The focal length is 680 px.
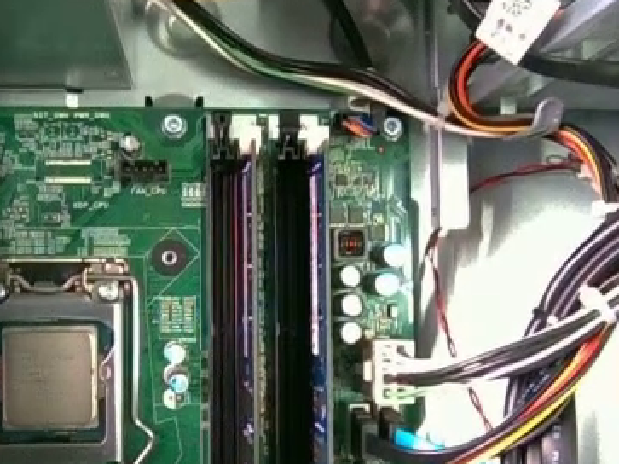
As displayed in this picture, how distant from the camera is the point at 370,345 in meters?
0.21

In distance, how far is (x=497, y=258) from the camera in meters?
0.25

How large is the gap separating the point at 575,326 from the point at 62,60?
0.534ft

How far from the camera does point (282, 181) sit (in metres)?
0.22

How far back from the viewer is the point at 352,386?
0.726 ft

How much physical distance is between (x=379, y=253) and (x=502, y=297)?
56 millimetres

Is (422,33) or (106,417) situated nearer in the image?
(106,417)

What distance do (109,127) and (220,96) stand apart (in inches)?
1.59

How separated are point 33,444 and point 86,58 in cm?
12.0

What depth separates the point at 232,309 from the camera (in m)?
0.22

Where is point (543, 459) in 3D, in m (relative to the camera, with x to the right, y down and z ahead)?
(0.060, 0.059, 0.180)

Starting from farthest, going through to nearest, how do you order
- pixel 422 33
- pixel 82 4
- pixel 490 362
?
1. pixel 422 33
2. pixel 490 362
3. pixel 82 4

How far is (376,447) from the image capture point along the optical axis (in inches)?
7.78

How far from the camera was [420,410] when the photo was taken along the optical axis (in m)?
0.23

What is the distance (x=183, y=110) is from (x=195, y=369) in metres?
0.09

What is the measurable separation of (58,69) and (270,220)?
0.268 feet

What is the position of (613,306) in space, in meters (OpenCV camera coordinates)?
(0.077, 0.019, 0.182)

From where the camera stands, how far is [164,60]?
9.25 inches

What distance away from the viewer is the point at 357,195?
0.23 metres

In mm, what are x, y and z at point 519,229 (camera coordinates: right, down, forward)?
(75, 0, 256)

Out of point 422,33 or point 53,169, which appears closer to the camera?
point 53,169

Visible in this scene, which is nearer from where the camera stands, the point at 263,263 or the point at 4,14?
the point at 4,14

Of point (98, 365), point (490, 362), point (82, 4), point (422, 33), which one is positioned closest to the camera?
point (82, 4)
